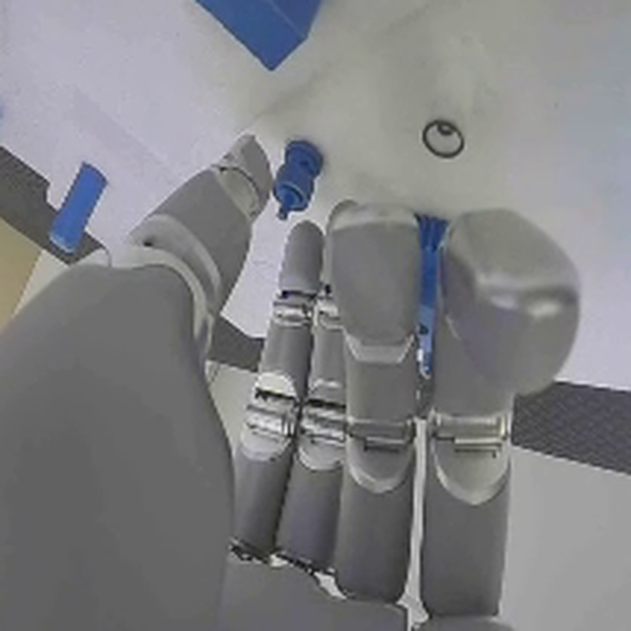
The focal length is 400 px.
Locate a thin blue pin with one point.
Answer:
(429, 277)

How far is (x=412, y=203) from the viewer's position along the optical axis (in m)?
0.132

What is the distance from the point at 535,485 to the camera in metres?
0.850

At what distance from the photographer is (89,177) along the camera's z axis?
0.170 meters

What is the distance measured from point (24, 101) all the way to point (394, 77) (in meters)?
0.191

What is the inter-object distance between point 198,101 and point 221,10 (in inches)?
2.55

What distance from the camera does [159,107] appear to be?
0.440 feet

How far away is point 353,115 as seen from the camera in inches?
4.34

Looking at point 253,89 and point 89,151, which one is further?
point 89,151

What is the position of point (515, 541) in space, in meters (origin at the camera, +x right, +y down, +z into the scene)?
(0.469, 0.389, 0.814)

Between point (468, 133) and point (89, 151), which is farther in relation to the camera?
point (89, 151)

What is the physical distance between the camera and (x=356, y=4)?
75mm

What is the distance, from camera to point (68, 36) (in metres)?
0.113

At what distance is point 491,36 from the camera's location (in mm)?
76

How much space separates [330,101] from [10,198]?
46.8cm

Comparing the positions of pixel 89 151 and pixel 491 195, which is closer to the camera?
pixel 491 195

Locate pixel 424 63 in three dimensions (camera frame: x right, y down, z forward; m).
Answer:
(0.028, -0.047, 0.088)

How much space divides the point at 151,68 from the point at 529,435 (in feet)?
1.028
